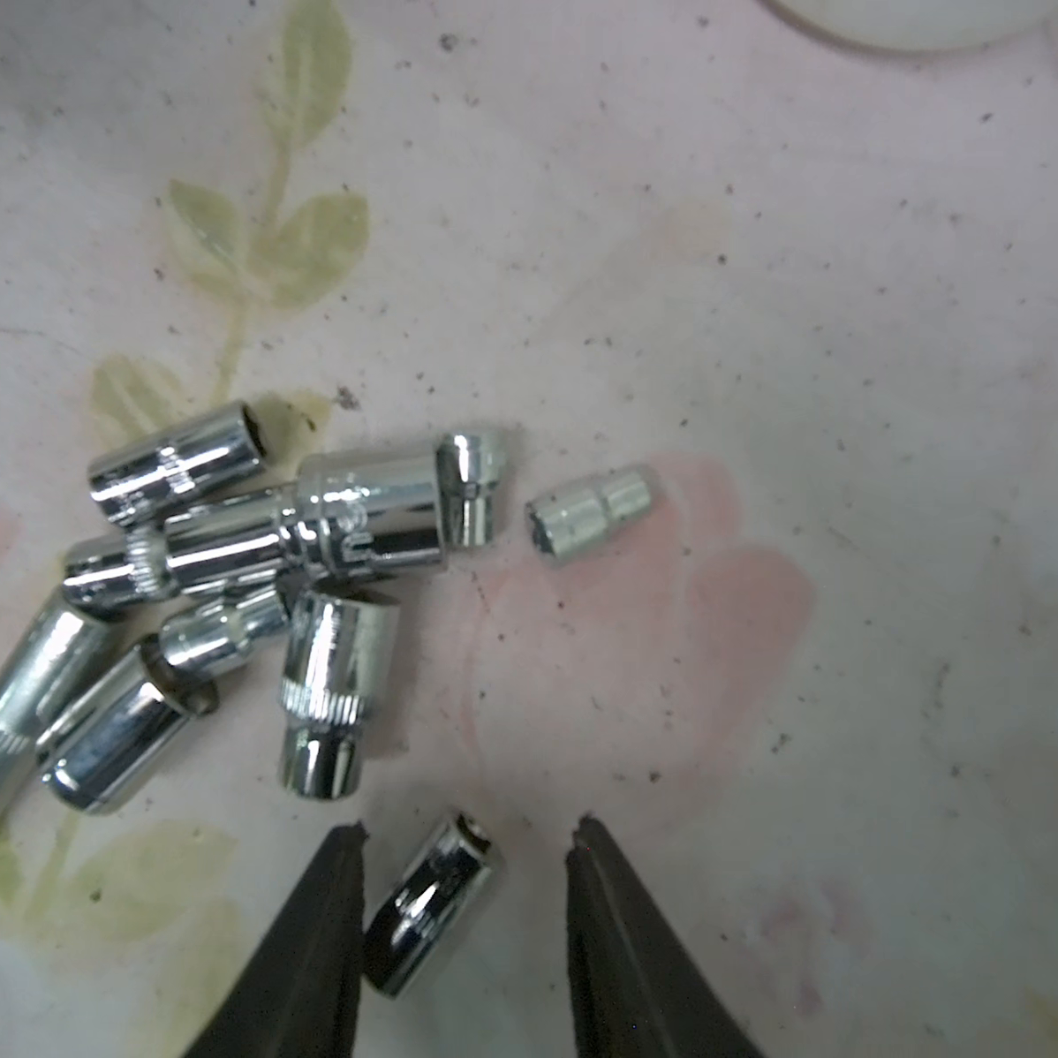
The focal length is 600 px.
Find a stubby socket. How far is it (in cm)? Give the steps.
Location: (340, 644)
Edge pixels: (314, 798), (350, 588)
Size in pixels = √((350 − 314)² + (798 − 588)²) = 213 px
Real size ≈ 3.1 cm
Distance from the camera = focal length × real size / size in pixels = 600 × 3.1 / 213 = 8.7 cm
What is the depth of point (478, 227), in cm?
10.6
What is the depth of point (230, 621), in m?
0.095
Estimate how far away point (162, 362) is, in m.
0.104
